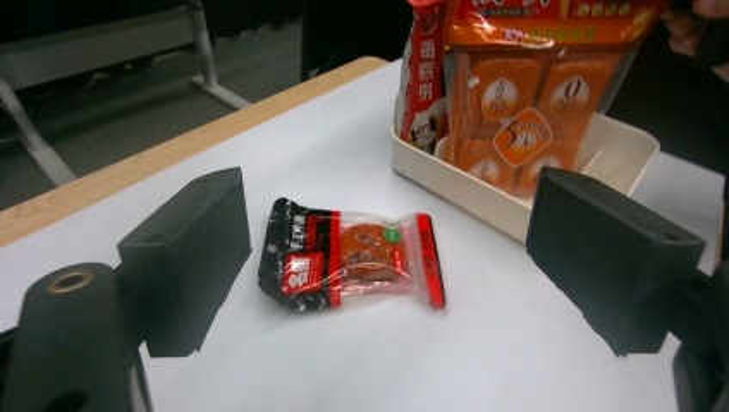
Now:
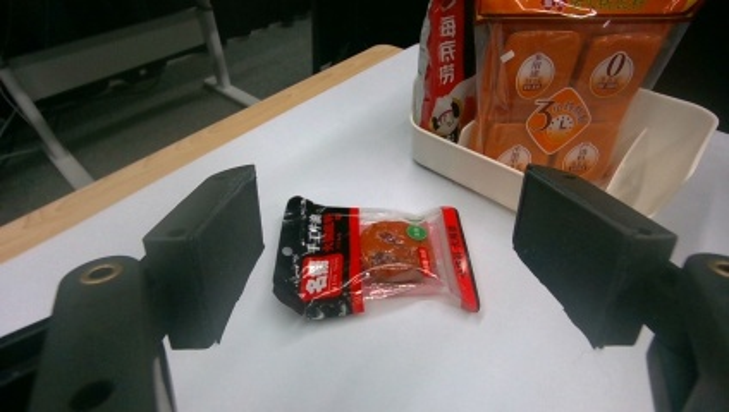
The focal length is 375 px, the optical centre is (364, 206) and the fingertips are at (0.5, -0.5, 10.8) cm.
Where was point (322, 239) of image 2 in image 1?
[305, 238]
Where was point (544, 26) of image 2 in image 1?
[506, 55]
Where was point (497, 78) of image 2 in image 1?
[465, 100]
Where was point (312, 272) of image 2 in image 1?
[294, 268]
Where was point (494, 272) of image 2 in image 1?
[460, 273]
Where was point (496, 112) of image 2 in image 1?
[465, 130]
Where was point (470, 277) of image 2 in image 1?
[438, 277]
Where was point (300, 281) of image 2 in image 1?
[283, 276]
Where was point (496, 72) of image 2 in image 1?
[464, 96]
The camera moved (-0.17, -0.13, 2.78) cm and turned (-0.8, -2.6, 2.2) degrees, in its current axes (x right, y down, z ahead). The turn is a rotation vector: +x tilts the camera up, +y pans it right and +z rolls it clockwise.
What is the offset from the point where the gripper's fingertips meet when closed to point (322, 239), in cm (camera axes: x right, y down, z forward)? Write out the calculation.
In image 1: (305, 238)
Lens distortion: small
Corrected for the turn = (305, 238) rotated by (0.8, 2.6, -2.2) degrees = (324, 234)
Shift in y = 234 - 239 = -5 px, too small to triangulate
Depth by eye ≈ 31.6 cm
Right of the camera = (x - centre x) · depth / focal length = (322 - 364) · 31.6 / 375 = -3.5 cm
Down from the camera = (y - centre y) · depth / focal length = (239 - 206) · 31.6 / 375 = 2.8 cm
Offset = (right, down, depth) - fingertips = (-3.5, 2.8, 31.6) - (0.5, -0.5, 10.8) = (-4.0, 3.3, 20.8) cm
Would closing now pinch that exact spot? no
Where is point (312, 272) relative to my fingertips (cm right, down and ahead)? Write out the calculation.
In image 1: (294, 268)
Lens distortion: small
Corrected for the turn = (294, 268) rotated by (0.8, 2.6, -2.2) degrees = (314, 264)
Shift in y = 264 - 272 = -8 px, too small to triangulate
Depth by eye ≈ 28.9 cm
Right of the camera = (x - centre x) · depth / focal length = (312 - 364) · 28.9 / 375 = -4.0 cm
Down from the camera = (y - centre y) · depth / focal length = (272 - 206) · 28.9 / 375 = 5.1 cm
Offset = (right, down, depth) - fingertips = (-4.0, 5.1, 28.9) - (0.5, -0.5, 10.8) = (-4.5, 5.6, 18.1) cm
Would closing now pinch that exact spot? no
